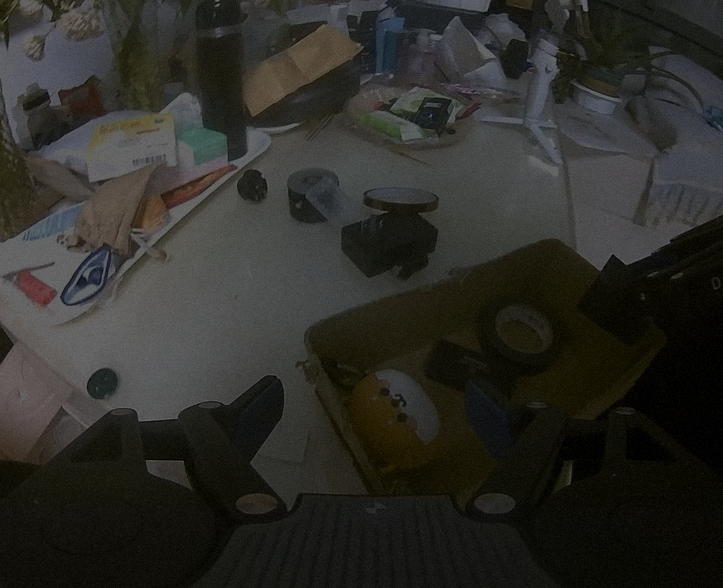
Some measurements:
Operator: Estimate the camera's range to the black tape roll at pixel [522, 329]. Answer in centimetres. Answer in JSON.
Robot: {"answer_cm": 33.4}
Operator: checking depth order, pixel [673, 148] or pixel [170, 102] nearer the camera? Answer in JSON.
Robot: {"answer": "pixel [170, 102]"}
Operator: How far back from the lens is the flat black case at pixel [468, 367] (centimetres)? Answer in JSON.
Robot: {"answer_cm": 29.2}
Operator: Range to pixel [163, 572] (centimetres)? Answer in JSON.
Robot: {"answer_cm": 4.0}
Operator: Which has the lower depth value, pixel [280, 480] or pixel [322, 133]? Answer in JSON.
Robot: {"answer": "pixel [280, 480]"}
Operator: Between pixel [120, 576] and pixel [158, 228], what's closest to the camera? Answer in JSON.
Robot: {"answer": "pixel [120, 576]"}
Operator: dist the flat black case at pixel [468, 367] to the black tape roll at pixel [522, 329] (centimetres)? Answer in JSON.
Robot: {"answer_cm": 7.8}
